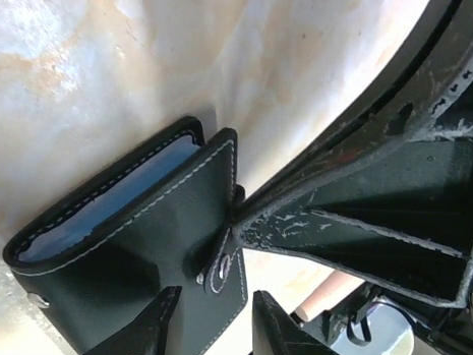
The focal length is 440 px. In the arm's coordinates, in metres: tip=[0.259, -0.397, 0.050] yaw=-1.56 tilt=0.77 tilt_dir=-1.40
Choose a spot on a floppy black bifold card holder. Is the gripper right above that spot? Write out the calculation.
Floppy black bifold card holder: pixel (130, 238)
Going straight down, the gripper lands at: (182, 274)
Error right in the picture ≈ -0.018 m
Error up in the picture ≈ 0.029 m
Picture right, in the arm's axes = (cos(yaw), sin(yaw)) = (cos(-1.56), sin(-1.56)) = (0.011, -1.000)
Picture up, in the arm's axes = (-sin(yaw), cos(yaw)) = (1.000, 0.011)
Move = error right * picture right + error up * picture up = -0.018 * (0.011, -1.000) + 0.029 * (1.000, 0.011) = (0.029, 0.018) m
Goal = tip + move = (0.259, -0.397) + (0.029, 0.018) = (0.288, -0.379) m
Distance to move = sqrt(0.029^2 + 0.018^2) = 0.034 m
Lined up (within 0.02 m)? 0.034 >= 0.02, so no
